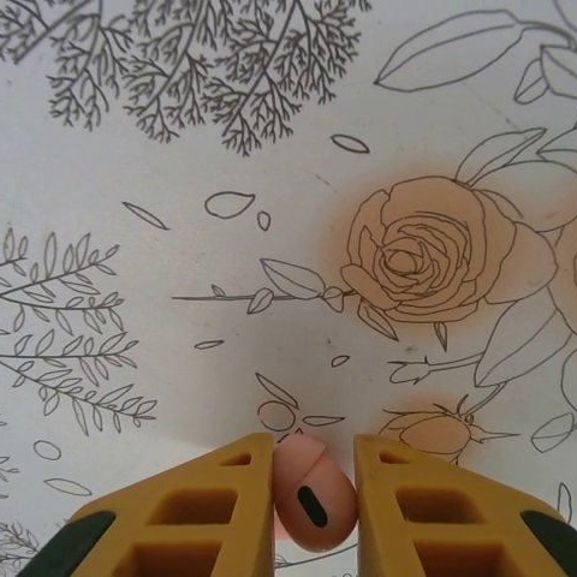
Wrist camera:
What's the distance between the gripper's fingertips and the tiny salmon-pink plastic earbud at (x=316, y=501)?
12 mm.
